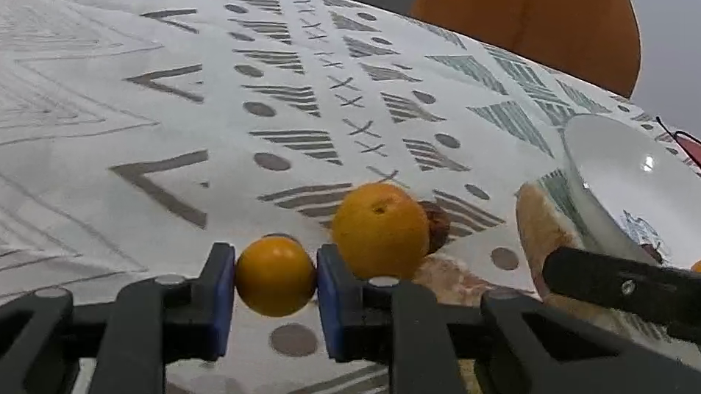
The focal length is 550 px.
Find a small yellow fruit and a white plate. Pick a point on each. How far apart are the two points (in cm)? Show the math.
Small yellow fruit: at (274, 268), depth ≈ 13.5 cm
White plate: at (634, 195), depth ≈ 36.3 cm
Difference across the image ≈ 28.1 cm
Depth difference = 36.3 - 13.5 = 22.8 cm
Total distance = √(difference across the image² + depth difference²) = √(28.1² + 22.8²) = 36.2 cm
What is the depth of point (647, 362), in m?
0.060
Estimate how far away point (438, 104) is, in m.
0.373
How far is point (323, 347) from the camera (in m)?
0.192
